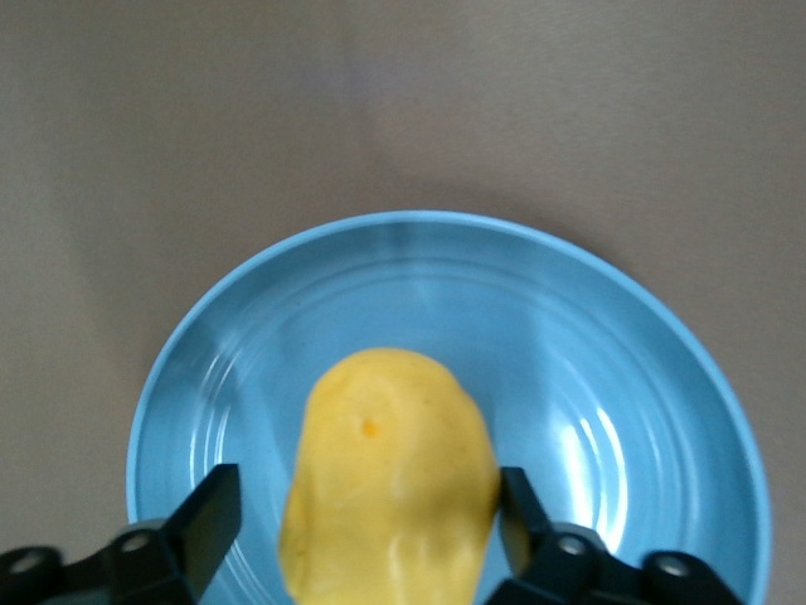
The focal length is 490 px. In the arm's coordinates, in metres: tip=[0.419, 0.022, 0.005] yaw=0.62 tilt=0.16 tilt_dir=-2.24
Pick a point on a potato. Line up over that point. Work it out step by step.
Potato: at (384, 479)
Going straight down, the gripper lands at: (374, 481)
Gap right in the picture ≈ 0.011 m
Gap up in the picture ≈ 0.023 m
Picture right, in the arm's axes = (cos(yaw), sin(yaw)) = (cos(0.62), sin(0.62)) = (0.814, 0.581)
Picture up, in the arm's axes = (-sin(yaw), cos(yaw)) = (-0.581, 0.814)
Move = gap right × picture right + gap up × picture up = 0.011 × (0.814, 0.581) + 0.023 × (-0.581, 0.814) = (-0.004, 0.025) m
Target = tip + move = (0.419, 0.022) + (-0.004, 0.025) = (0.415, 0.047) m
Length of the move = √((-0.004)² + 0.025²) = 0.025 m
Lined up already (within 0.02 m)? 0.025 ≥ 0.02, so no
